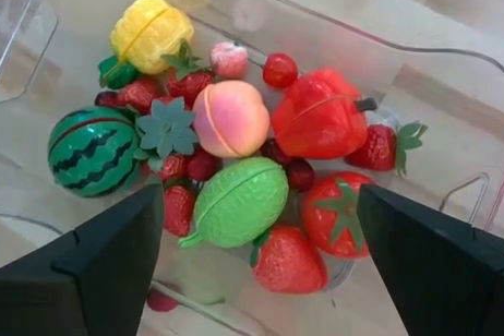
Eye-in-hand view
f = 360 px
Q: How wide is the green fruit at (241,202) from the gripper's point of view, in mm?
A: 51 millimeters
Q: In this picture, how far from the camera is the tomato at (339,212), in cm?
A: 21.2 centimeters
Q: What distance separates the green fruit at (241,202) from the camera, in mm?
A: 224 millimeters
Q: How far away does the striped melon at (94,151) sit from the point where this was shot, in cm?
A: 22.2 centimeters
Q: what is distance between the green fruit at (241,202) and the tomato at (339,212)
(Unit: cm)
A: 6.0 centimeters
